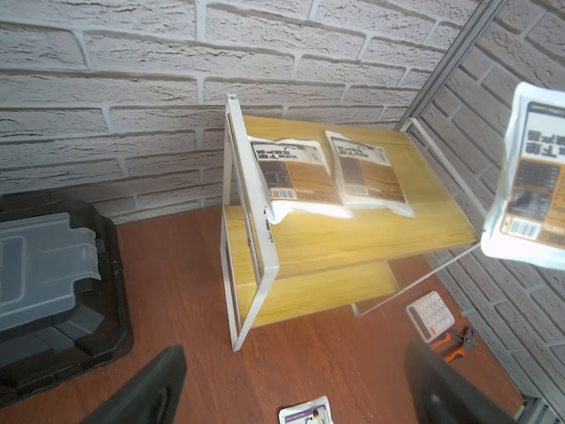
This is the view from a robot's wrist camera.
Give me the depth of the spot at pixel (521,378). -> It's 0.567 meters away.
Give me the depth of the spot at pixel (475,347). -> It's 0.576 meters away.
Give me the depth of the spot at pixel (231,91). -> It's 0.428 meters away.
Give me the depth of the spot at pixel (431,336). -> It's 0.544 meters away.
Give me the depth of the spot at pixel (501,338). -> It's 0.589 meters away.
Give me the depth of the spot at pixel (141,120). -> It's 0.403 meters away.
